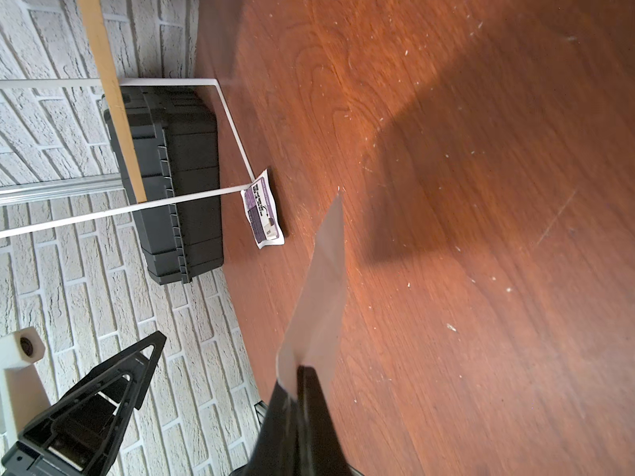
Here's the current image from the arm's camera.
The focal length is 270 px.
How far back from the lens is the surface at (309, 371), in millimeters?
Approximately 90 mm.
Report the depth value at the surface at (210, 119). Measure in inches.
It's roughly 18.9 in from the lens.
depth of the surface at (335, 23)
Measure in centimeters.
Around 19.8 cm.
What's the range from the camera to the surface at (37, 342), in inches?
Around 9.3 in.
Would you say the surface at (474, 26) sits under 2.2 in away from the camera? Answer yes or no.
No.
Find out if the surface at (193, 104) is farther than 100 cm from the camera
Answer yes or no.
No.
